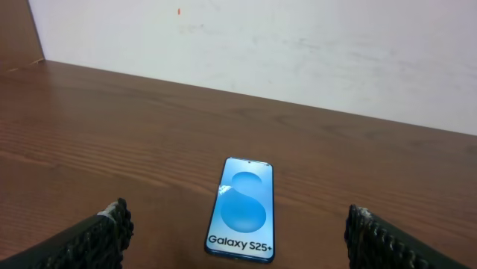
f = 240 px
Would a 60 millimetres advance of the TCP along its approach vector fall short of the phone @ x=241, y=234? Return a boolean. True
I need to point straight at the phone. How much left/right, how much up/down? Right by 1 millimetre, then down by 144 millimetres
